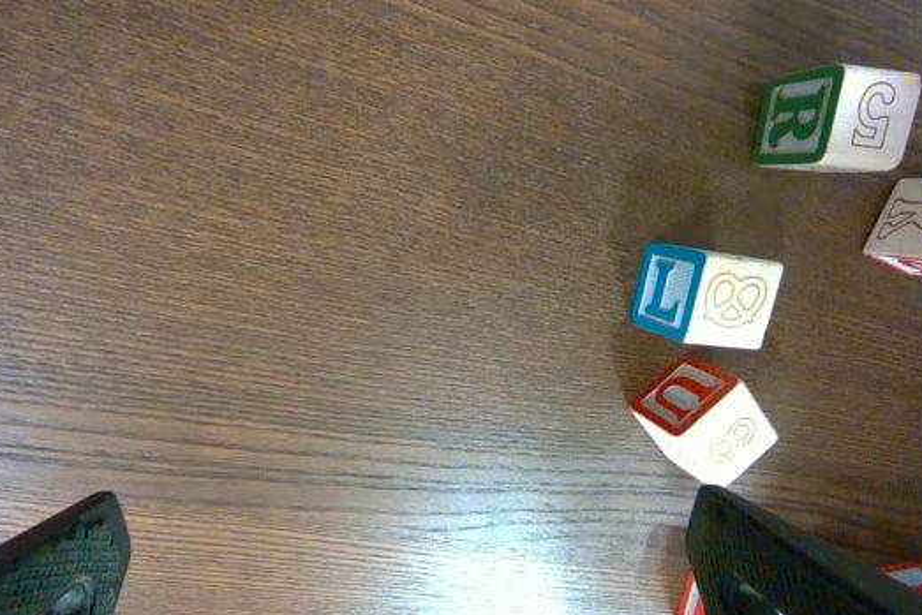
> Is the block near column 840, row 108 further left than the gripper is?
no
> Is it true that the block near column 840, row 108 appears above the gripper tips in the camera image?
Yes.
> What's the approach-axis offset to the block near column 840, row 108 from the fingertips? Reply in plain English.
The along-axis distance from the fingertips to the block near column 840, row 108 works out to 116 millimeters.
